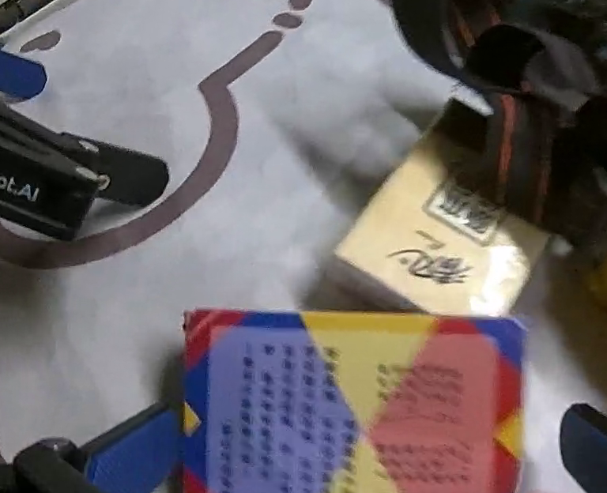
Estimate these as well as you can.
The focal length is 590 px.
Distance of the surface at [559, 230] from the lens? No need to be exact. Seen from the camera, the surface at [559, 230] lies at a depth of 16 cm.
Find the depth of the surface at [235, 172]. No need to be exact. The depth of the surface at [235, 172] is 22 cm.
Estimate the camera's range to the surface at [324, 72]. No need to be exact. The surface at [324, 72] lies at roughly 25 cm from the camera.
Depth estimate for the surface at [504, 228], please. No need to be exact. The surface at [504, 228] lies at roughly 17 cm from the camera.
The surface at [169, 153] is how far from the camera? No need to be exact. The camera sees the surface at [169, 153] at a depth of 23 cm.
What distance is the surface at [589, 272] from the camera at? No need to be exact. From the look of it, the surface at [589, 272] is 18 cm from the camera.
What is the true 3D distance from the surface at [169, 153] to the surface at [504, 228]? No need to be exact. A straight line from the surface at [169, 153] to the surface at [504, 228] would be 14 cm long.
